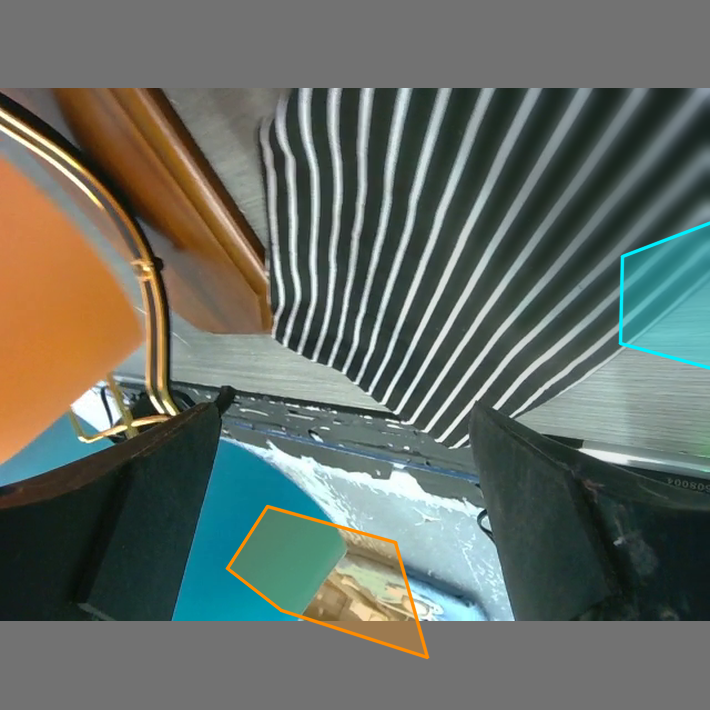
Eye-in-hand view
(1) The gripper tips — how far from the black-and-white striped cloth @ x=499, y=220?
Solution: Around 7.8cm, I'd say.
